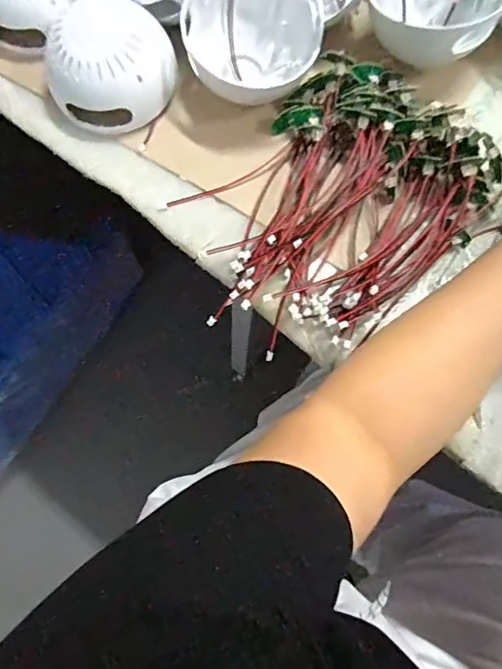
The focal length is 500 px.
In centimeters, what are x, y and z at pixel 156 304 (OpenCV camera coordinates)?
(-16.5, -5.3, 87.5)

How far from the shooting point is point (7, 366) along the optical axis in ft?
2.655

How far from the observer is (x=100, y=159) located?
1.457 feet

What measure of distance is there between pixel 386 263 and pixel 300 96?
177 millimetres

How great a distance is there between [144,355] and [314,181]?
552mm

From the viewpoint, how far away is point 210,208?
437 mm

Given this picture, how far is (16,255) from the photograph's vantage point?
736 mm

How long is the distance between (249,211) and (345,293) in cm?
11.3

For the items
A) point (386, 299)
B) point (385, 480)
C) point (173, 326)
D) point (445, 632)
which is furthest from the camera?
point (173, 326)

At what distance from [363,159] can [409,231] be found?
74 millimetres

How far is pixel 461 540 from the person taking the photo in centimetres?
68.9

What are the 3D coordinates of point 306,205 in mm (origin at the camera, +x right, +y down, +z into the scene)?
(48, -112, 439)

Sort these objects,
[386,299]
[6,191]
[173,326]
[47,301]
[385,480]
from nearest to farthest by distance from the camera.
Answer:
[385,480] → [386,299] → [6,191] → [47,301] → [173,326]

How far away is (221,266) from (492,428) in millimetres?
251

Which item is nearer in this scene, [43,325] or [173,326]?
[43,325]

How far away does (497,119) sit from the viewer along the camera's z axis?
47.3cm

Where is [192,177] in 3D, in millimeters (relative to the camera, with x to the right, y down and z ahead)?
(-52, -139, 446)

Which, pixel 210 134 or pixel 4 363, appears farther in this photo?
pixel 4 363

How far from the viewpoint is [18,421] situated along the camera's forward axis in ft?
2.850

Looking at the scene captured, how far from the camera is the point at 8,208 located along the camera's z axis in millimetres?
728

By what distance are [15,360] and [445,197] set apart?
687mm

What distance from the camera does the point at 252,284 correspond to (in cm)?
39.8
